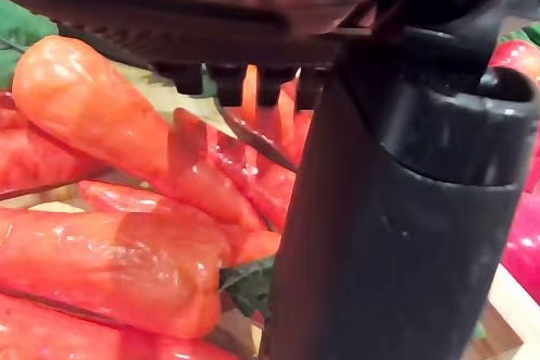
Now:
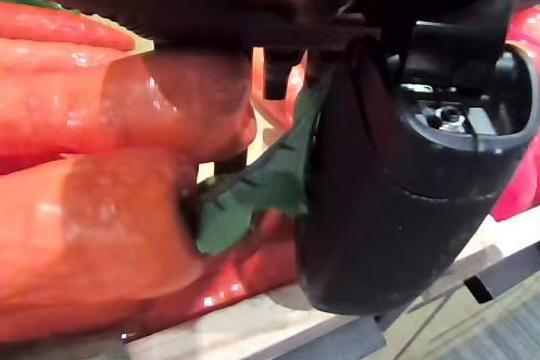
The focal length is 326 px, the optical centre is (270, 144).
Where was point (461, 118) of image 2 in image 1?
moved
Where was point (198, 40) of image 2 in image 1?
on the gripper
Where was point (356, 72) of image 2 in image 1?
on the gripper
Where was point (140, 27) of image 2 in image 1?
on the gripper
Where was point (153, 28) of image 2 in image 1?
on the gripper
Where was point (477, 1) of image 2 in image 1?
on the gripper
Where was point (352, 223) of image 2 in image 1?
on the gripper
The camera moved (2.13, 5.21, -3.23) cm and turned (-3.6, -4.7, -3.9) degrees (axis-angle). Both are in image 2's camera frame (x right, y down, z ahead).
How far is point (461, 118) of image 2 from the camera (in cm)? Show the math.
In image 1: it moved, so can't triangulate
Depth ≈ 4.7 cm
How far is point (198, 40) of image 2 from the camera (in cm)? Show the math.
In image 1: it moves with the camera, so can't triangulate
Depth ≈ 6.7 cm
